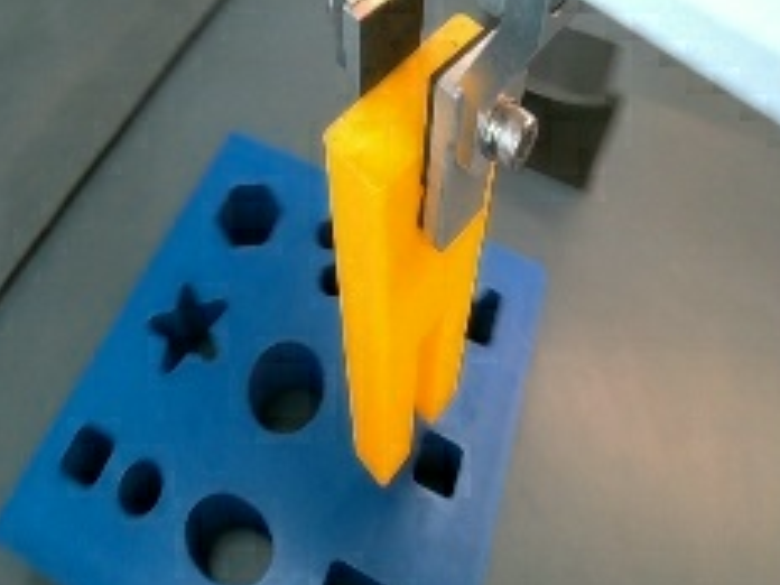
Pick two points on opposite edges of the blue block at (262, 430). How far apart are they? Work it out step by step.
Real size ~ 22.6 cm
Opposite edges: (97, 358), (491, 530)
Size in pixels = sqrt((491 - 97)**2 + (530 - 358)**2) = 430 px
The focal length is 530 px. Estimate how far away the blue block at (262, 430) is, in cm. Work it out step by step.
Distance from the camera = focal length * real size / size in pixels = 530 * 22.6 / 430 = 27.9 cm
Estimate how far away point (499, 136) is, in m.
0.12
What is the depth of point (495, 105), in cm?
11.6
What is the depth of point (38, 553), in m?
0.25
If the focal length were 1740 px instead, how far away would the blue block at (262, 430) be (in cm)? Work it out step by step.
Distance from the camera = focal length * real size / size in pixels = 1740 * 22.6 / 430 = 91.5 cm
